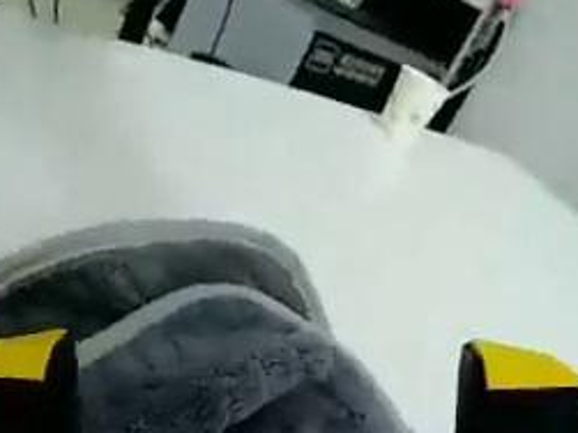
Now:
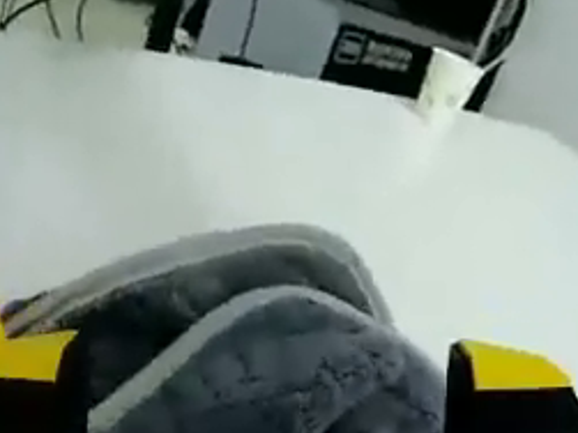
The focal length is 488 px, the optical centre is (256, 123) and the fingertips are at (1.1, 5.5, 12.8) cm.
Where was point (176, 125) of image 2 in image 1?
[143, 116]
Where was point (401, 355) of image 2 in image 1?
[330, 355]
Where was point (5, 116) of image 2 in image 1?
out of view
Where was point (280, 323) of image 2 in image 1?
[217, 317]
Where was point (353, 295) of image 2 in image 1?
[291, 299]
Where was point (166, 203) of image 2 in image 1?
[123, 189]
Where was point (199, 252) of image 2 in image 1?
[142, 236]
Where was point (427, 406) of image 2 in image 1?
[356, 407]
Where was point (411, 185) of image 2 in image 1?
[371, 200]
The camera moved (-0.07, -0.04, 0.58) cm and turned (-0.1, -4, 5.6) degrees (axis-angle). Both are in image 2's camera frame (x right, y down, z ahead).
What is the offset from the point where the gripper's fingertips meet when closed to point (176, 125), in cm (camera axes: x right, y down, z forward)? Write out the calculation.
In image 1: (143, 116)
Lens distortion: small
Without the rotation = (143, 116) rotated by (0.1, 4, -5.6) degrees = (178, 125)
Shift in x = 178 - 176 = 2 px, too small to triangulate
Depth by eye ≈ 32.9 cm
Right of the camera = (x - centre x) × depth / focal length = (176 - 256) × 32.9 / 488 = -5.4 cm
Down from the camera = (y - centre y) × depth / focal length = (125 - 123) × 32.9 / 488 = 0.1 cm
From the fingertips = (right, down, depth) - fingertips = (-5.4, 0.1, 32.9) - (1.1, 5.5, 12.8) = (-6.5, -5.4, 20.1) cm
Would closing now pinch that exact spot? no
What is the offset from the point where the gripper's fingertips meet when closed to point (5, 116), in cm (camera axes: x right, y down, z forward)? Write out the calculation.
In image 1: out of view, so can't triangulate
Depth by eye ≈ 25.9 cm
Right of the camera ≈ -14.7 cm
Down from the camera ≈ -0.4 cm
From the fingertips = (right, down, depth) - fingertips = (-14.7, -0.4, 25.9) - (1.1, 5.5, 12.8) = (-15.8, -5.9, 13.1) cm
Would closing now pinch that exact spot? no
